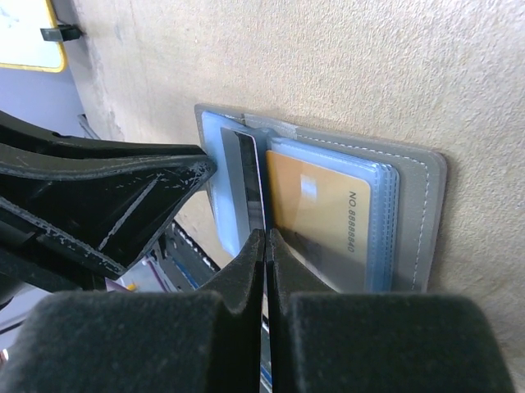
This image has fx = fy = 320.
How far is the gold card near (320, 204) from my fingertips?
37 mm
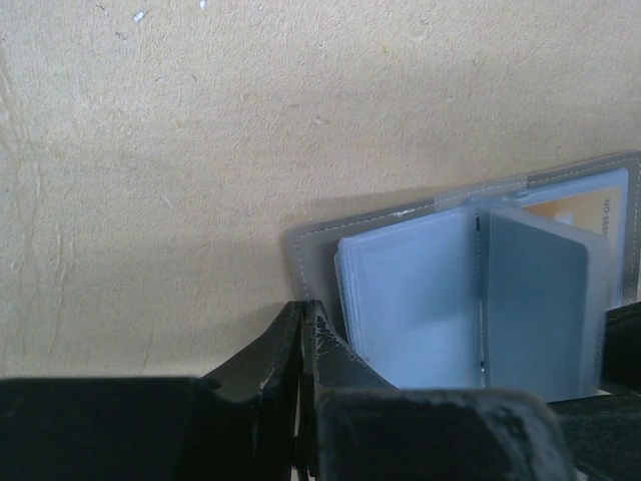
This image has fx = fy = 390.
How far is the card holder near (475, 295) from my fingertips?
72 mm
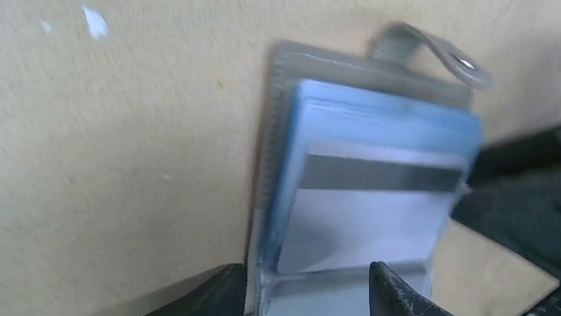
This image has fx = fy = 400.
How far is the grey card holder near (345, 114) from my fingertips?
59 mm
